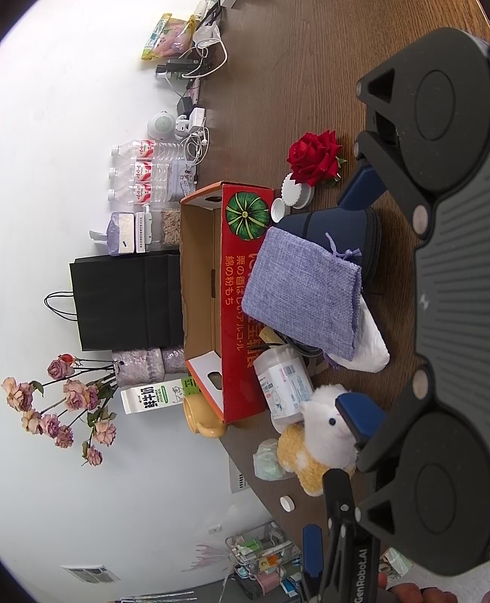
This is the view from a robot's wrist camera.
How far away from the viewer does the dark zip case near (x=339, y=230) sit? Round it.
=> 0.21 m.
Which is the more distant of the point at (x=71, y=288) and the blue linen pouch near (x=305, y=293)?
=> The point at (x=71, y=288).
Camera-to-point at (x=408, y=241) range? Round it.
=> 0.19 m.
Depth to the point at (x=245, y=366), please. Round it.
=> 0.37 m.
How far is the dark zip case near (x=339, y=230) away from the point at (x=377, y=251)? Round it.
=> 0.04 m.
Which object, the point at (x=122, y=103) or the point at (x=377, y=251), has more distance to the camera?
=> The point at (x=122, y=103).
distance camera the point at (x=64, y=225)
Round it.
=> 0.60 m.
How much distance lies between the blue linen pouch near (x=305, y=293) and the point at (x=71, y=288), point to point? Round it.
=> 0.74 m.
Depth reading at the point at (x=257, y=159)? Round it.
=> 0.37 m.
